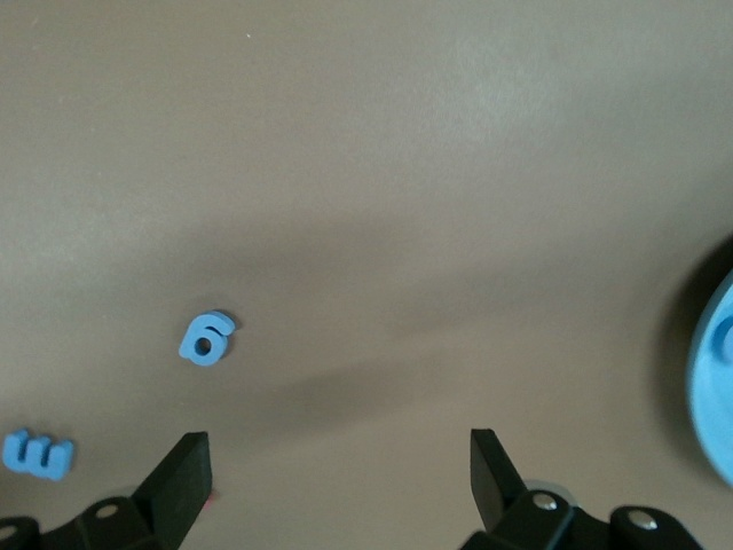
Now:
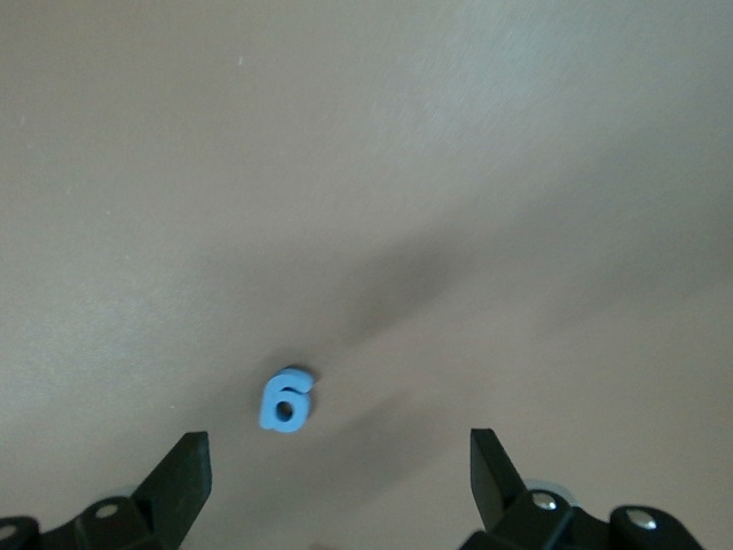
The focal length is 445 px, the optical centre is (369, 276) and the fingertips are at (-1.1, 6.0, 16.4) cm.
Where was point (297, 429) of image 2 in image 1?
[211, 364]
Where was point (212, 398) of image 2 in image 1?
[142, 319]
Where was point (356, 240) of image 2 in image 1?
[306, 219]
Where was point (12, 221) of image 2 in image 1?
out of view
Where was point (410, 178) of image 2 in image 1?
[365, 180]
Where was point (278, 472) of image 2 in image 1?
[184, 398]
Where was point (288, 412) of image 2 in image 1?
[206, 348]
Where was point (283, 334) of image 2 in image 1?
[220, 280]
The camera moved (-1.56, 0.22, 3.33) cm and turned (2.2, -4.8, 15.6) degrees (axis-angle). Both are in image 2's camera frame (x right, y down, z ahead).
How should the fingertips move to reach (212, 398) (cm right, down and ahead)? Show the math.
Match in image 1: (142, 319)
Lens distortion: small
Corrected for the turn = (142, 319) rotated by (-2.2, 4.8, -15.6) degrees = (207, 387)
Shift in y = 387 - 398 = -11 px
Pixels from centre = 387 - 276 = 111 px
Depth = (focal length * move down - pixels from centre * move ahead) / shift = (445 * 0.22 - 111 * 3.33) / (-11) = (97.9 - 369.63) / (-11) = -271.73 / (-11) = 24.7 cm
Right of the camera = (x - centre x) * depth / focal length = (212 - 369) * 24.7 / 445 = -8.7 cm
Down from the camera = (y - centre y) * depth / focal length = (398 - 276) * 24.7 / 445 = 6.8 cm
Offset = (right, down, depth) - fingertips = (-8.7, 6.8, 24.7) - (-1.1, 6.0, 16.4) = (-7.6, 0.8, 8.3) cm
Is that point where the fingertips would close? no
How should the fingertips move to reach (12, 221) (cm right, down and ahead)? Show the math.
Match in image 1: out of view, so can't triangulate
Depth ≈ 22.2 cm
Right of the camera ≈ -18.1 cm
Down from the camera ≈ -2.8 cm
Offset = (right, down, depth) - fingertips = (-18.1, -2.8, 22.2) - (-1.1, 6.0, 16.4) = (-17.0, -8.8, 5.8) cm
Is that point where the fingertips would close? no
